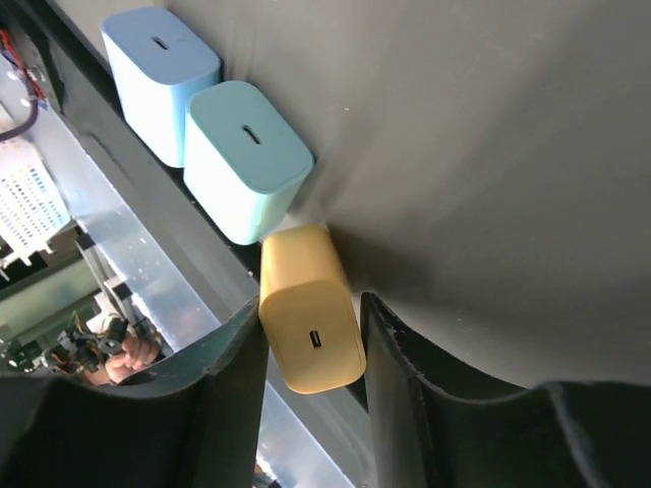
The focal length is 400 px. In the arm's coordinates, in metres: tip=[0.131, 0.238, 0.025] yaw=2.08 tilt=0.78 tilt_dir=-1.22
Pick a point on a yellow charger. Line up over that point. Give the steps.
Yellow charger: at (306, 316)
Spot straight below the gripper: (348, 275)
Error right in the image ≈ 0.011 m, ignoring height (the point only appears left of the landing spot because of the viewpoint)
Error up in the image ≈ 0.016 m, ignoring height (the point only appears below the landing spot because of the viewpoint)
Image right, in the arm's axes = (cos(yaw), sin(yaw)) = (cos(2.08), sin(2.08)) = (-0.487, 0.873)
Image up, in the arm's axes = (-sin(yaw), cos(yaw)) = (-0.873, -0.487)
Move = error right * image right + error up * image up = 0.011 * (-0.487, 0.873) + 0.016 * (-0.873, -0.487) = (-0.019, 0.002) m
Target = tip + move = (0.131, 0.238) + (-0.019, 0.002) = (0.112, 0.240) m
Distance to move = sqrt((-0.019)^2 + 0.002^2) = 0.019 m
Lined up before moving (within 0.02 m)? 0.019 < 0.02, so yes
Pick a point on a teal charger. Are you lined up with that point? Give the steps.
Teal charger: at (246, 157)
Spot straight below the gripper: (348, 275)
Error right in the image ≈ -0.028 m
Error up in the image ≈ 0.051 m
Image right, in the arm's axes = (cos(yaw), sin(yaw)) = (cos(2.08), sin(2.08)) = (-0.487, 0.873)
Image up, in the arm's axes = (-sin(yaw), cos(yaw)) = (-0.873, -0.487)
Move = error right * image right + error up * image up = -0.028 * (-0.487, 0.873) + 0.051 * (-0.873, -0.487) = (-0.031, -0.049) m
Target = tip + move = (0.131, 0.238) + (-0.031, -0.049) = (0.100, 0.189) m
Distance to move = sqrt((-0.031)^2 + (-0.049)^2) = 0.058 m
Lined up (within 0.02 m)? 0.058 >= 0.02, so no
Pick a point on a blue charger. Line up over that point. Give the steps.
Blue charger: at (158, 76)
Spot straight below the gripper: (348, 275)
Error right in the image ≈ -0.067 m
Error up in the image ≈ 0.066 m
Image right, in the arm's axes = (cos(yaw), sin(yaw)) = (cos(2.08), sin(2.08)) = (-0.487, 0.873)
Image up, in the arm's axes = (-sin(yaw), cos(yaw)) = (-0.873, -0.487)
Move = error right * image right + error up * image up = -0.067 * (-0.487, 0.873) + 0.066 * (-0.873, -0.487) = (-0.025, -0.091) m
Target = tip + move = (0.131, 0.238) + (-0.025, -0.091) = (0.106, 0.147) m
Distance to move = sqrt((-0.025)^2 + (-0.091)^2) = 0.094 m
Lined up before moving (within 0.02 m)? 0.094 >= 0.02, so no
